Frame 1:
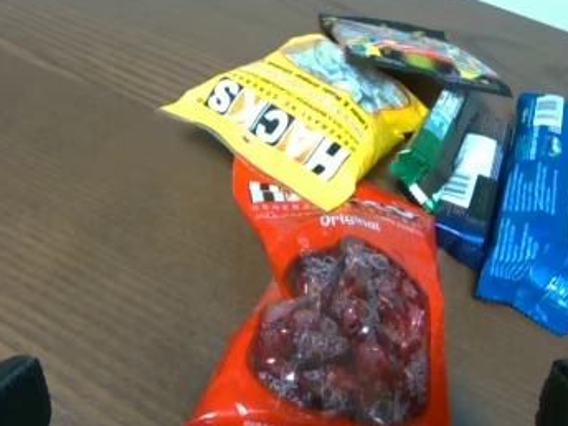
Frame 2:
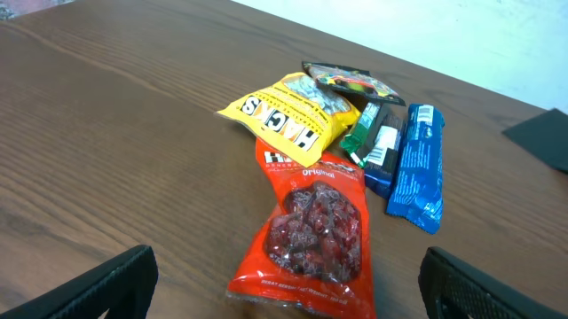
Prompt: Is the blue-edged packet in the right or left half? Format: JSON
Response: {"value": "right"}

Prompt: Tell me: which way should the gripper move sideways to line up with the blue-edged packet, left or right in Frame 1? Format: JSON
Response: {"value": "right"}

